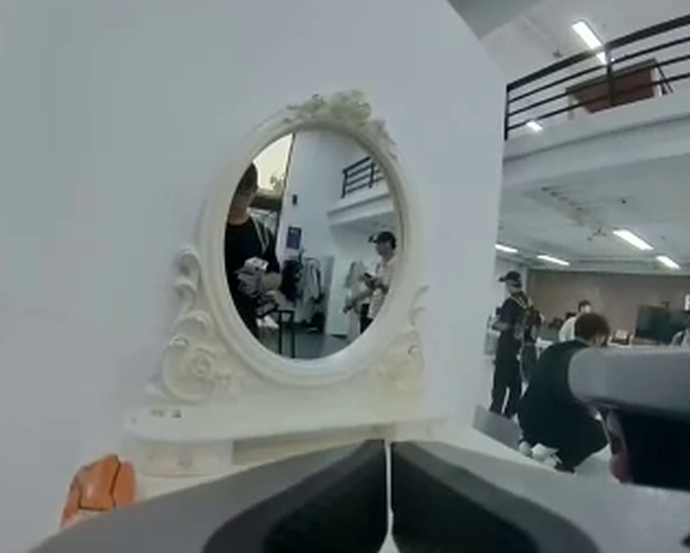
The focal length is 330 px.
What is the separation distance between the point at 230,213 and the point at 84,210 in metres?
0.297

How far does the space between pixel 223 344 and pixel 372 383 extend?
394 mm

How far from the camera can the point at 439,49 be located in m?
0.913

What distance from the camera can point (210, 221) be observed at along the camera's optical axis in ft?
2.158

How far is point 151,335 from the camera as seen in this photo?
63.2cm

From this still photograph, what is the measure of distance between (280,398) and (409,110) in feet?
2.723

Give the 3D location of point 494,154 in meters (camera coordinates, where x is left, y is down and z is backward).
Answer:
(-0.510, -0.431, -1.032)

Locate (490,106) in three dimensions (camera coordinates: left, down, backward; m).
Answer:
(-0.500, -0.611, -1.021)

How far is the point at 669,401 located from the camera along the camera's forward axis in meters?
0.083

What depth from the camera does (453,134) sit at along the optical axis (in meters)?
0.937

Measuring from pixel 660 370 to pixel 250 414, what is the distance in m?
0.727

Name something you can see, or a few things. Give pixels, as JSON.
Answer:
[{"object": "mirror", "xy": [311, 254]}]

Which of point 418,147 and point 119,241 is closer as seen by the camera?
point 119,241

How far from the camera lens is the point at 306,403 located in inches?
30.31

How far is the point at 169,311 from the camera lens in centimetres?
64.5

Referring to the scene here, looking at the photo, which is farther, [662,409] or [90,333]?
[90,333]

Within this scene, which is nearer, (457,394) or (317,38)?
(317,38)

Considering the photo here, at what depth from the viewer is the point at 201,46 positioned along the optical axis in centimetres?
63.2
